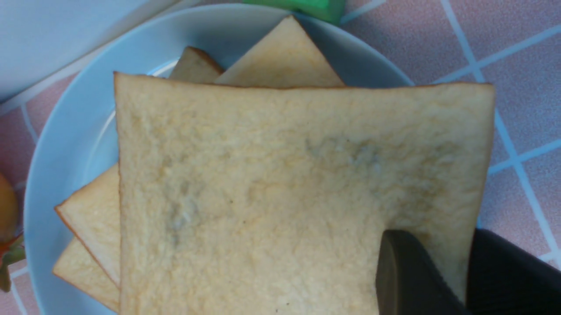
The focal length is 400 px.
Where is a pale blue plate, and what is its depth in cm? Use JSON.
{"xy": [56, 153], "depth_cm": 17.8}
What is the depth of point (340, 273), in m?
0.109
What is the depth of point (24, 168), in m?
0.207
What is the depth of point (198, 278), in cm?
11.9
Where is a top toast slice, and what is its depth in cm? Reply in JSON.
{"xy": [263, 197], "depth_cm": 11.3}
